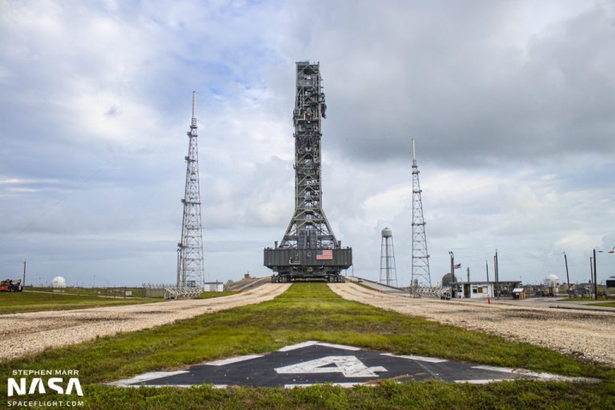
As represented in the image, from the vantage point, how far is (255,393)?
28.2ft

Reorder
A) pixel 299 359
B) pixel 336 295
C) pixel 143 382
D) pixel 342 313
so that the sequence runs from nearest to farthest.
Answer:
pixel 143 382, pixel 299 359, pixel 342 313, pixel 336 295

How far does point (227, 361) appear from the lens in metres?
12.1

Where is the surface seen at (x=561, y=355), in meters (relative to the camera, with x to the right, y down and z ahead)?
(6.92, 4.09, 12.63)

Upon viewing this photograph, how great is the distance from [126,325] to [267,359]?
482 inches

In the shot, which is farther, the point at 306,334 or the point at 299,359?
the point at 306,334

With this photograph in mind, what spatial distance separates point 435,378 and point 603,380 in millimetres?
3379

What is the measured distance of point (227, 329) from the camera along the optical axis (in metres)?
19.6

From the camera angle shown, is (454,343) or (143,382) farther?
(454,343)

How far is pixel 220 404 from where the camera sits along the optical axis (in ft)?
26.1

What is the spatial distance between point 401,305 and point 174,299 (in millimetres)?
30711

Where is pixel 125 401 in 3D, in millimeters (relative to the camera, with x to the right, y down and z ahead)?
(-3214, 3468, 8188)

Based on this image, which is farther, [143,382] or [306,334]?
[306,334]

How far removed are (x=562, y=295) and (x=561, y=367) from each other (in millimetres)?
76210

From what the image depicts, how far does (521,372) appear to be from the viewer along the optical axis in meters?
10.5

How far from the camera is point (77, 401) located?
8164 millimetres

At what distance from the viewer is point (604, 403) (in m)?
7.92

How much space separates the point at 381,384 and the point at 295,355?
4.21m

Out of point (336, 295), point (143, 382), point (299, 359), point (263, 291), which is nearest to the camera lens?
point (143, 382)

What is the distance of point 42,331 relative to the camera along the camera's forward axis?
19.5 metres

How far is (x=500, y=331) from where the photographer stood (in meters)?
19.0

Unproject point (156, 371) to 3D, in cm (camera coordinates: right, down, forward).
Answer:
(-351, 388, 1079)

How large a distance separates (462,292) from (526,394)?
216 ft
